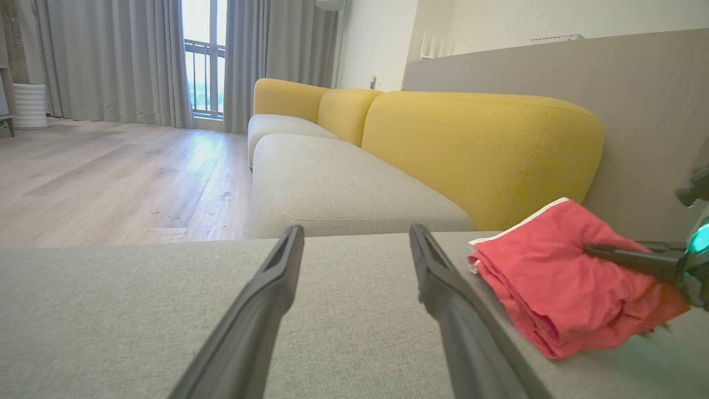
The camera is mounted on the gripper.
Operator: Tell me the distance between the camera and the yellow backrest at [482, 149].
Robot: 31 inches.
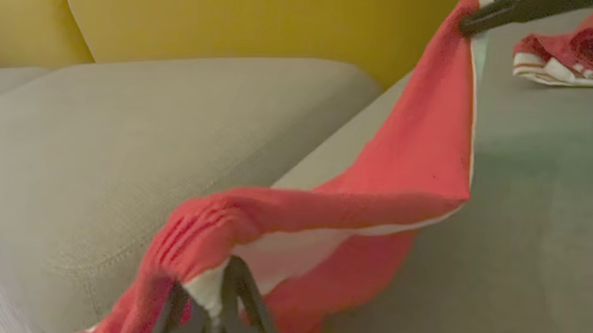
Operator: Tell me the distance between the camera and pixel [564, 245].
Robot: 10 inches.
